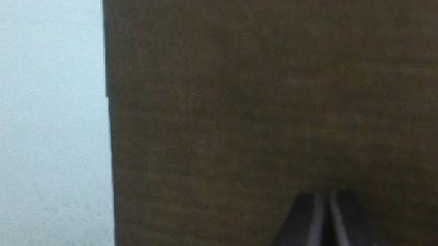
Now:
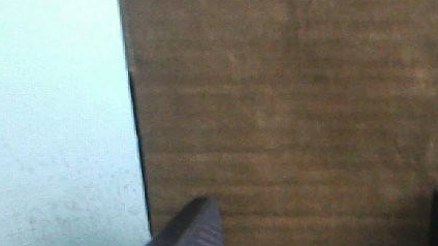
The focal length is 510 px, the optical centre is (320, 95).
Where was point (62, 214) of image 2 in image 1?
out of view
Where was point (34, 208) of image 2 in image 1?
out of view
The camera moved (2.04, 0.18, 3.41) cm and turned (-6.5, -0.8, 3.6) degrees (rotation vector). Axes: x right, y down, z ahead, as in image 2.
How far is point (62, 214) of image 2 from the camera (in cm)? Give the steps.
Match in image 1: out of view, so can't triangulate
Depth by eye ≈ 41.9 cm
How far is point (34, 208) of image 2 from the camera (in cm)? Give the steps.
Match in image 1: out of view, so can't triangulate
Depth by eye ≈ 41.0 cm
